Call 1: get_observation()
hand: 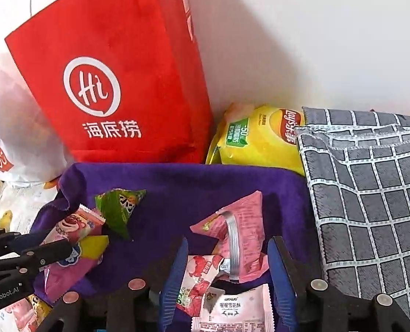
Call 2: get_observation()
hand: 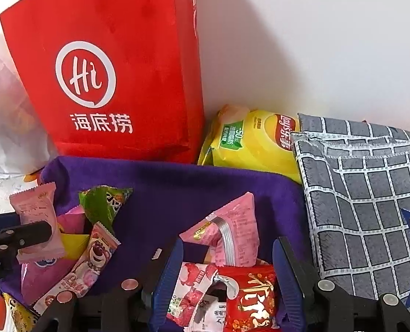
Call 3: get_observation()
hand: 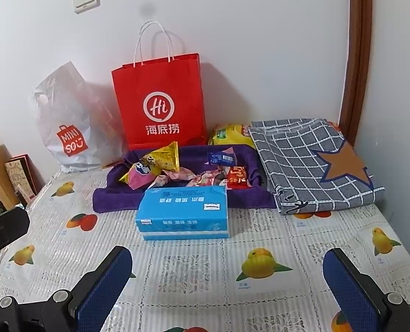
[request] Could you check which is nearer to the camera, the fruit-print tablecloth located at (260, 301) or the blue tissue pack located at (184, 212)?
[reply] fruit-print tablecloth
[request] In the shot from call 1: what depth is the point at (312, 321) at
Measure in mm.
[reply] 56
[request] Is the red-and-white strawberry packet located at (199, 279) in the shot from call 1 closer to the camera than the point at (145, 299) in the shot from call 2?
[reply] No.
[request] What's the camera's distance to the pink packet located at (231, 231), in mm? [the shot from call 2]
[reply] 186
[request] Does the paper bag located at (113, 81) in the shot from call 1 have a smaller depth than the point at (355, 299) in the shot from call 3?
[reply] No.
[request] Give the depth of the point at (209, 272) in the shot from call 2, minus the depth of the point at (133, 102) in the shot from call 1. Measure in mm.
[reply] -50
